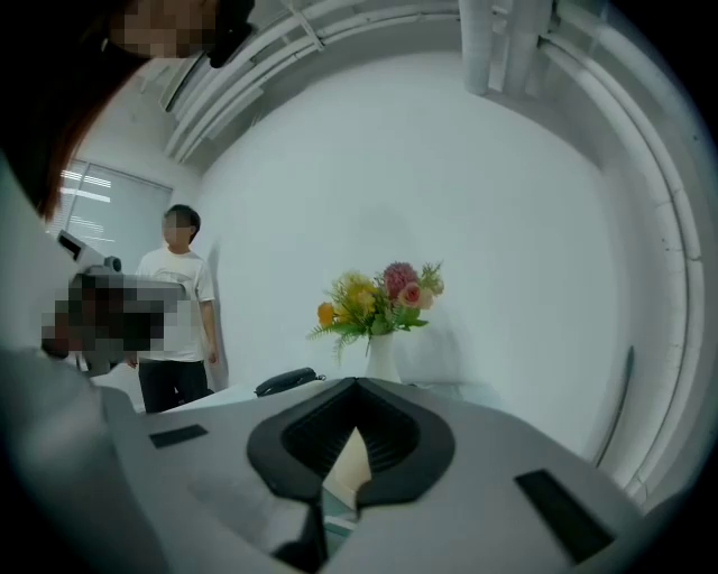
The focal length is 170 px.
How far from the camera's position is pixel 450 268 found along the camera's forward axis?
480 millimetres

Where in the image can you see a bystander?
(182, 311)

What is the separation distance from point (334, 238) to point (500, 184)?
633 millimetres

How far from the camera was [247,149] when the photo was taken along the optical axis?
98.8cm

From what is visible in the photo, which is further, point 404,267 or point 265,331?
point 265,331

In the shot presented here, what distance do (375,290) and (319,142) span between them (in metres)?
0.884

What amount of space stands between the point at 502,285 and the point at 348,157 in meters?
0.772

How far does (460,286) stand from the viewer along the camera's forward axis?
0.467 meters

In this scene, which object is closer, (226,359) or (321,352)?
(321,352)

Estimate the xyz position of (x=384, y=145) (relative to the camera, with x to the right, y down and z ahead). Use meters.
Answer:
(0.107, -0.608, 0.573)

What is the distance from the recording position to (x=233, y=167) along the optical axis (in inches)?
40.92

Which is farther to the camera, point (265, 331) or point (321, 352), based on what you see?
point (265, 331)

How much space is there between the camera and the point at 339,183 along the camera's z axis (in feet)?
2.098

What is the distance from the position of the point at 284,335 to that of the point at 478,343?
739mm

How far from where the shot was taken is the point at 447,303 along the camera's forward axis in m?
0.481

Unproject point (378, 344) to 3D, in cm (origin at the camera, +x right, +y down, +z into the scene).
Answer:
(4.2, 11.3, 34.1)

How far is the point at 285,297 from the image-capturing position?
0.707 metres

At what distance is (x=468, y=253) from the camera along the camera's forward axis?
0.461 metres
